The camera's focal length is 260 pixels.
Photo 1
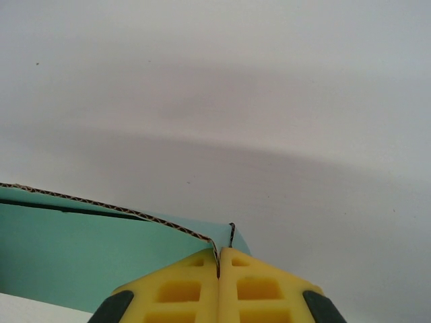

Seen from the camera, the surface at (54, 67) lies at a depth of 37.8 centimeters.
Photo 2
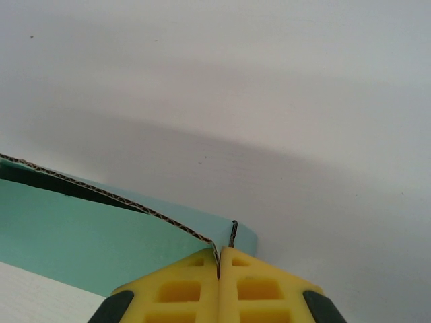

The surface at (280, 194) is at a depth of 21.2 centimeters.
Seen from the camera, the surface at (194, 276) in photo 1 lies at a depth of 7.1 centimeters.
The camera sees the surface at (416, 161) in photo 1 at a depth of 19.5 centimeters.
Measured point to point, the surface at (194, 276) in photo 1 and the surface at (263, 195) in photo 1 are 15.1 centimeters apart.
